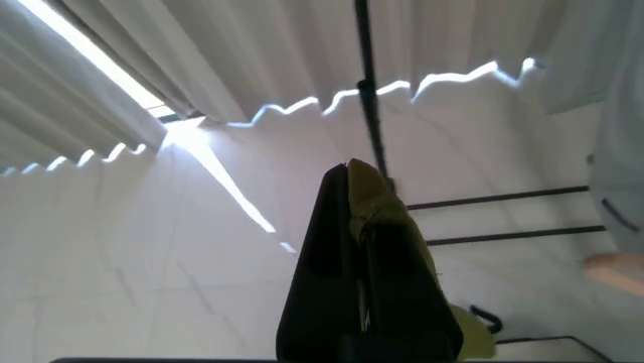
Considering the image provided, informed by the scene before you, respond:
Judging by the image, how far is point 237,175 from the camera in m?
1.510

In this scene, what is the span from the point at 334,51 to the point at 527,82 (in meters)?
0.817

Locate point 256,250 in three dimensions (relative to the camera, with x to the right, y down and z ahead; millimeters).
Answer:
(-260, 268, 1320)

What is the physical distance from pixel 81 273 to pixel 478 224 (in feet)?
5.621

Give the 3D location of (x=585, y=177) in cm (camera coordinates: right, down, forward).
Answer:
(91.5, -2.1, 112.3)

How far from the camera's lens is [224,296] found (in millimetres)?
1260

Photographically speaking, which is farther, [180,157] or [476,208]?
[180,157]

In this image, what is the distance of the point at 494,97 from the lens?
4.485 feet

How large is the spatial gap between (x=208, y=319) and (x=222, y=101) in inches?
37.55

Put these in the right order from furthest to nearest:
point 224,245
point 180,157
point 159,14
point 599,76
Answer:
point 180,157 > point 224,245 > point 159,14 > point 599,76

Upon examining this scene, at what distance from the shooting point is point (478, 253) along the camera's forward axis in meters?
1.111

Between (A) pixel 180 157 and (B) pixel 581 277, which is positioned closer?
(B) pixel 581 277

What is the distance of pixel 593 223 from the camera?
1056mm

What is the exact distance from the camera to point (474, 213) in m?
1.174

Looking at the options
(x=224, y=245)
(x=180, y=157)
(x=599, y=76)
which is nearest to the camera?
(x=599, y=76)

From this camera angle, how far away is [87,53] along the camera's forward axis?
1288 millimetres

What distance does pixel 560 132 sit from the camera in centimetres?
122.8

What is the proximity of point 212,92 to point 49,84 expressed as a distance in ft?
2.121

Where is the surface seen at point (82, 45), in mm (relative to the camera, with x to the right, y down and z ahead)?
(-928, -536, 1253)

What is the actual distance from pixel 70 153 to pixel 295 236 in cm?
141.4

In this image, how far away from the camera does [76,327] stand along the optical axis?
1.357 metres

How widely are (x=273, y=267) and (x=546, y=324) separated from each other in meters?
0.915
